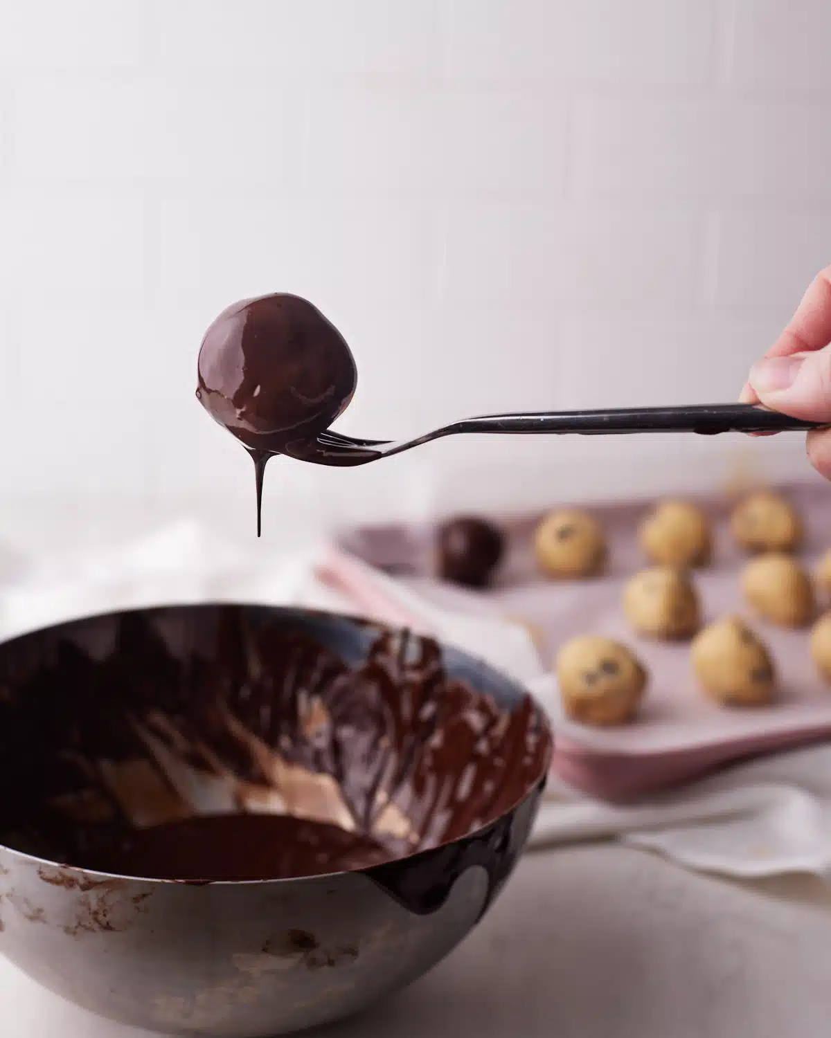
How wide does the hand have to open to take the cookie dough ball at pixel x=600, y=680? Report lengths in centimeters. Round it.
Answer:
Roughly 4 cm.
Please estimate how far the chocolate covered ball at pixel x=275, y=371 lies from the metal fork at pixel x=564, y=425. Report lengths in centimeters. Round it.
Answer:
Roughly 8 cm.
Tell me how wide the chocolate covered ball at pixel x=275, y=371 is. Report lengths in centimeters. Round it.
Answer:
Roughly 4 cm.
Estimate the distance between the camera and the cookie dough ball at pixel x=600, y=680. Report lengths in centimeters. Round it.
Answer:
Roughly 67 cm.
